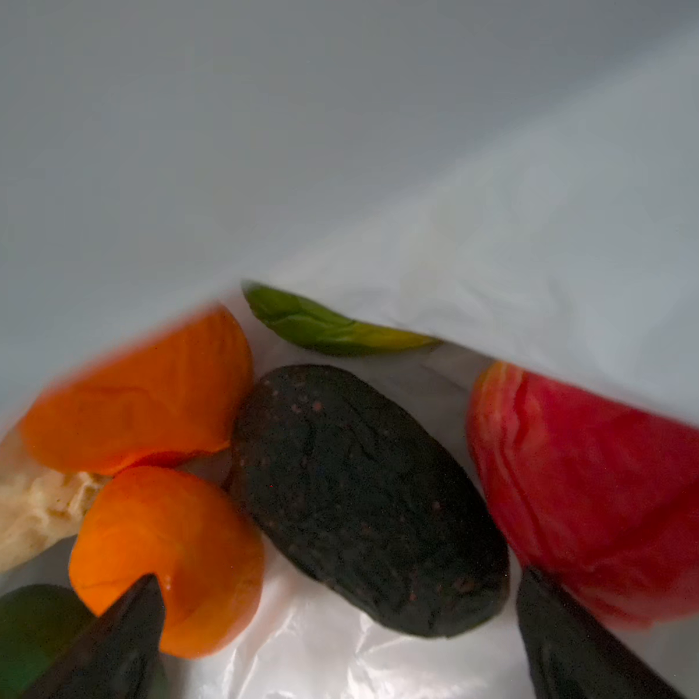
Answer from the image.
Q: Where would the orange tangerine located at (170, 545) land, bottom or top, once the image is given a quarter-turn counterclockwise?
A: bottom
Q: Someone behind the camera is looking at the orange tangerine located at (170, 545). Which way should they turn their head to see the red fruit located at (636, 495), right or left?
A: right
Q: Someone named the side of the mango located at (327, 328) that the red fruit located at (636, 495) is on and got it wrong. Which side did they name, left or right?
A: left
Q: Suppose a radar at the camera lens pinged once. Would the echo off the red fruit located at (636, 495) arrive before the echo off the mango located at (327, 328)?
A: yes
